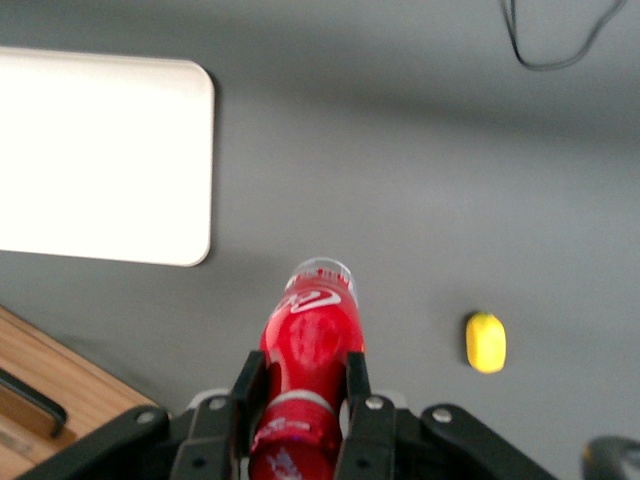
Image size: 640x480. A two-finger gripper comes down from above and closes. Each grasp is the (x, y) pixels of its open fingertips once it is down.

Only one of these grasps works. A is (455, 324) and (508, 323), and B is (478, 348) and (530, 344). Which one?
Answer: A

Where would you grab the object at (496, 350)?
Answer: [[452, 344], [510, 335]]

